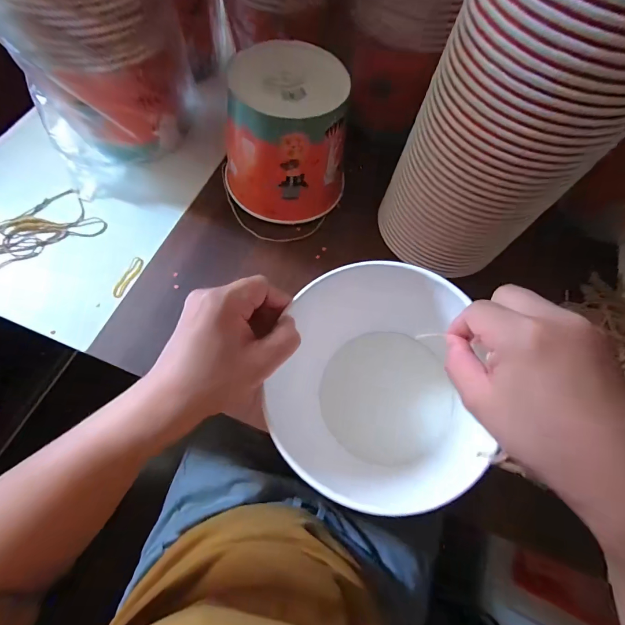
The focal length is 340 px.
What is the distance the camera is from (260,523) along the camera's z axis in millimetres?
422

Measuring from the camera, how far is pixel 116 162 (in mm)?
437

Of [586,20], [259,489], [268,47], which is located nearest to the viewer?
[586,20]

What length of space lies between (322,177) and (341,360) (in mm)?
212

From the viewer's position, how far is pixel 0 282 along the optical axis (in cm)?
38.5

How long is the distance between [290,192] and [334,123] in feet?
0.281

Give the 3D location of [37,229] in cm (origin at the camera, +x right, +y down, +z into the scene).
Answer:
(-33.4, -10.1, 41.9)

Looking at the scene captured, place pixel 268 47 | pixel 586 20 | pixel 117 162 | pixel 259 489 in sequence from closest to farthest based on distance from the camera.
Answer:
pixel 586 20 → pixel 268 47 → pixel 117 162 → pixel 259 489

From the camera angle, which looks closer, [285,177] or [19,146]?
[285,177]

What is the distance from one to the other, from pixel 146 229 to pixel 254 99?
0.728ft

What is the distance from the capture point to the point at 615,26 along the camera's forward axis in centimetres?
23.9

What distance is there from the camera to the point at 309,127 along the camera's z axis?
0.355 metres

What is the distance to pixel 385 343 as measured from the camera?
13.71 inches

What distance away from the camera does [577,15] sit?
0.803 ft

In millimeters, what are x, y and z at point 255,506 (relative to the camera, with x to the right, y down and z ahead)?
(-78, 266, 472)

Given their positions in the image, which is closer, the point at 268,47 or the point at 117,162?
the point at 268,47

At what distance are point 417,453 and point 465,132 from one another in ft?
1.019

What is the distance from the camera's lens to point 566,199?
448 millimetres

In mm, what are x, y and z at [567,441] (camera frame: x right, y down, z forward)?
(117, 59, 158)

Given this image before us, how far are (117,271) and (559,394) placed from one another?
44.6cm

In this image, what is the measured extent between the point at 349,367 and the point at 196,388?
174 millimetres

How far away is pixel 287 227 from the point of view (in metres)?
0.449
